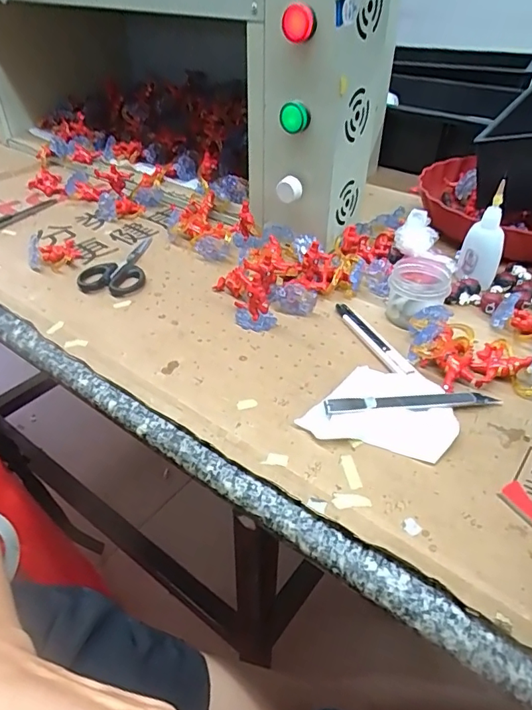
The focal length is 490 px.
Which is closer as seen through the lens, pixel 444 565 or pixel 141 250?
pixel 444 565

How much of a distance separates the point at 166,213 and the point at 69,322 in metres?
0.266

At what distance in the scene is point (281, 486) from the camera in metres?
0.315

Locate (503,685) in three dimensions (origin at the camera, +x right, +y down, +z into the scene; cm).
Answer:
(11.7, 16.3, 24.2)

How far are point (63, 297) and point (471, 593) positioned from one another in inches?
17.18

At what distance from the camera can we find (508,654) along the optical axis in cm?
24.7

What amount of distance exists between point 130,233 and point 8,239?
5.87 inches

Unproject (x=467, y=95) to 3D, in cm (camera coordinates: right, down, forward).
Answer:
(43.2, -55.6, 105.0)

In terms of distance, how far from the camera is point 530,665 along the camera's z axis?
0.243 metres

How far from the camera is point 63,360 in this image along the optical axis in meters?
0.427

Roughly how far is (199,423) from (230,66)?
802mm

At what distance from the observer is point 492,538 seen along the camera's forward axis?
287 mm

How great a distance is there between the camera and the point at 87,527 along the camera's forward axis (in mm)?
1021

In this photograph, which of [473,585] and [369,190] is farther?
[369,190]

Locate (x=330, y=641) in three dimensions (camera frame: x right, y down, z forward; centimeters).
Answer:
(15.6, 69.0, 118.2)

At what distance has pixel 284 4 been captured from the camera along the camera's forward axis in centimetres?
46.7

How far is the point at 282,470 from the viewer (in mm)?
324

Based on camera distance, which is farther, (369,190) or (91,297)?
(369,190)

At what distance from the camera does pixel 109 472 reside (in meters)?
1.381

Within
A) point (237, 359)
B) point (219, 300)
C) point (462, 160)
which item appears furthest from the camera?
point (462, 160)

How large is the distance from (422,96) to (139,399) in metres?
1.045

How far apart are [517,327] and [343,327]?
157 millimetres

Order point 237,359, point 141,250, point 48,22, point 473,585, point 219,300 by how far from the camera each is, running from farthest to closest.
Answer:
point 48,22 > point 141,250 > point 219,300 > point 237,359 > point 473,585
